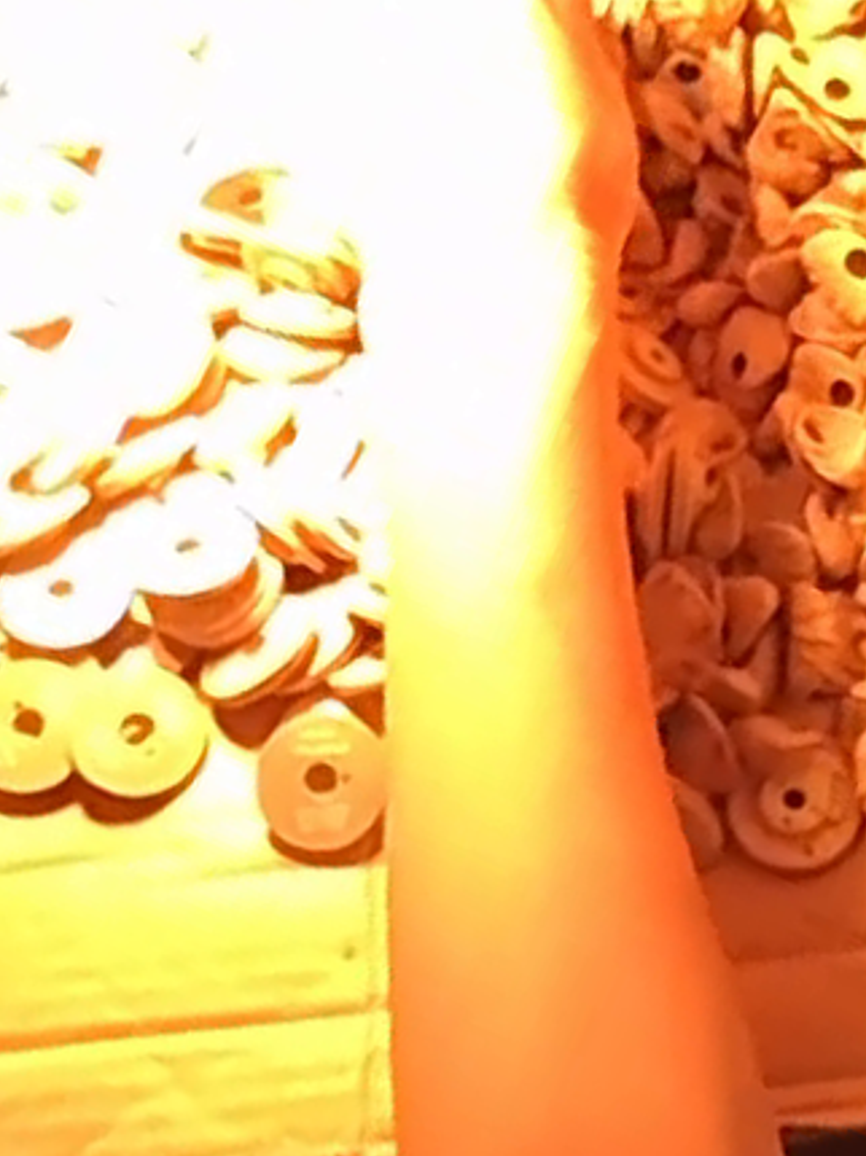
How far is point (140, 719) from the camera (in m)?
0.374
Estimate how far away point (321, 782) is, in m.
0.364
